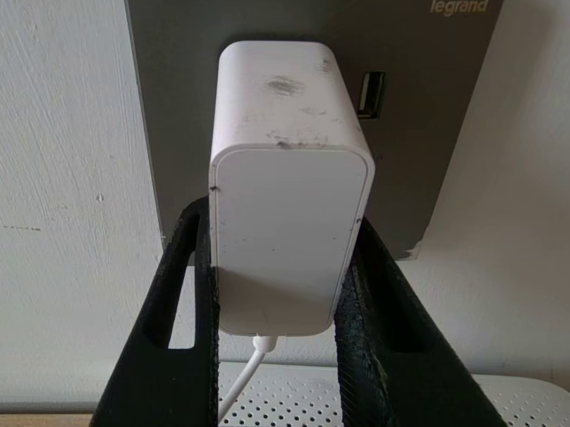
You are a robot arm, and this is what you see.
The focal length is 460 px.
**Actual length of the adapter, please. Answer in cm.**
Around 7.4 cm

**For the adapter, is its width over 2 cm?**
Yes

**What's the range from the camera to the wall socket? Answer in cm.**
Around 13.8 cm

